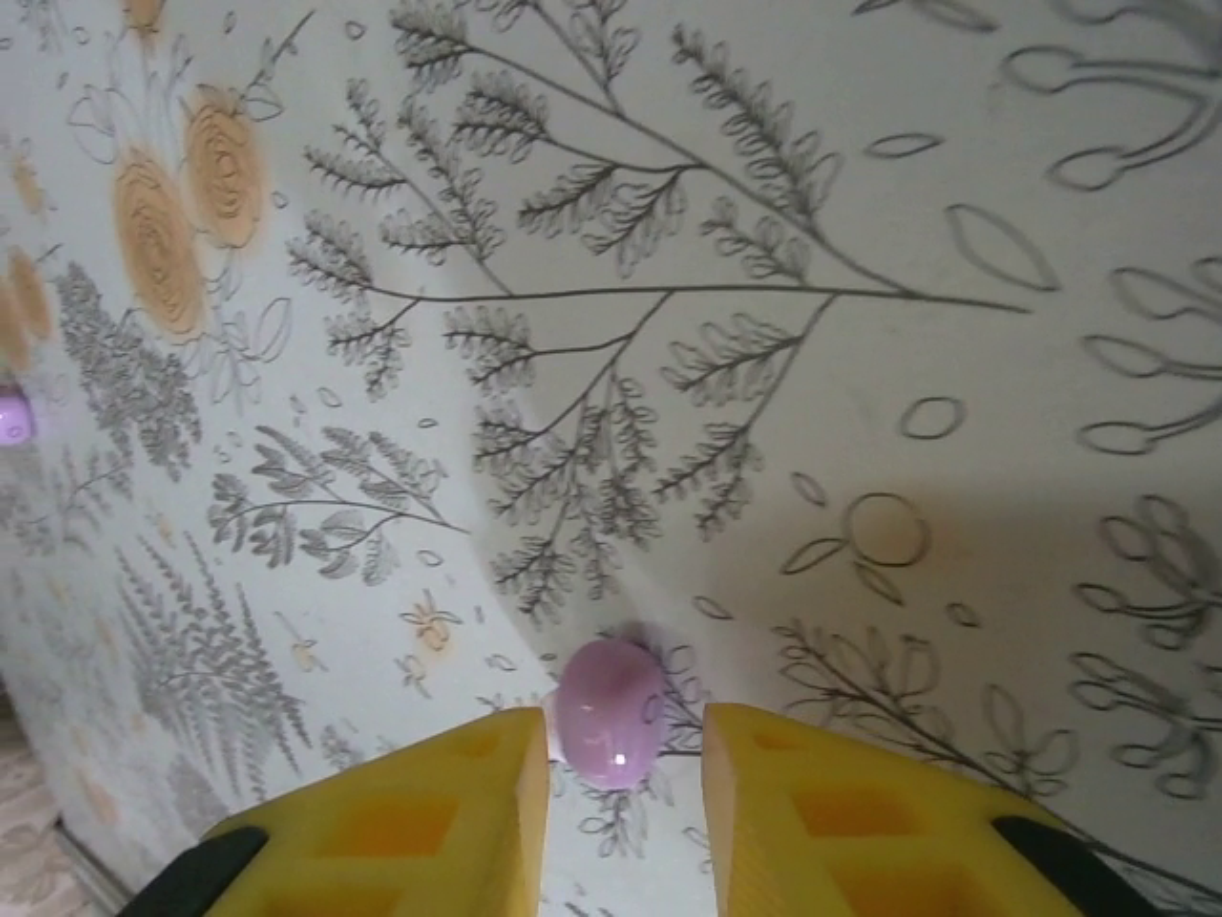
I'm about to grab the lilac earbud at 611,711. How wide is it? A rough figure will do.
about 15 millimetres
